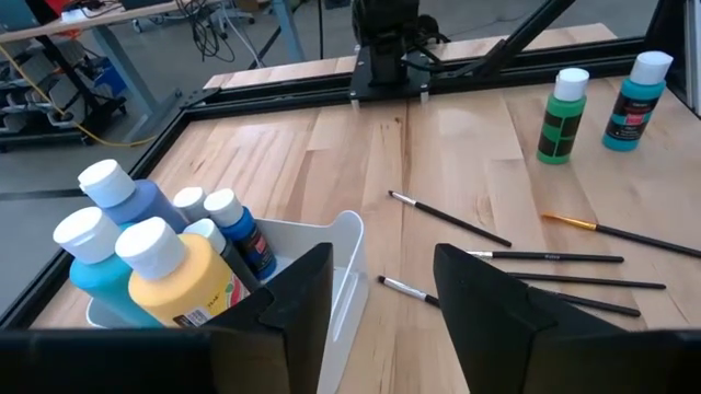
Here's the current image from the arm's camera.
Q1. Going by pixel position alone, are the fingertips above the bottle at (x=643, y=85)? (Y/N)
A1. N.

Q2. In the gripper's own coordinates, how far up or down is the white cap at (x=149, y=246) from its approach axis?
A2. Down: 2.8 cm.

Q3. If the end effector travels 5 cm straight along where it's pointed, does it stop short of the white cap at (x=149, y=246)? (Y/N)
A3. Y.

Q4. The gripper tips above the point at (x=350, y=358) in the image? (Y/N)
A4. Y.

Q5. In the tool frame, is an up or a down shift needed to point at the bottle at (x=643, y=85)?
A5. Up.

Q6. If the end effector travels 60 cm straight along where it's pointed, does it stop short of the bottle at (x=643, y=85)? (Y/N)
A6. N.

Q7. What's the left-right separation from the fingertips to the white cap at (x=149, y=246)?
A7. Left: 11.4 cm.

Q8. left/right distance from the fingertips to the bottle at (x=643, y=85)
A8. Right: 26.9 cm.

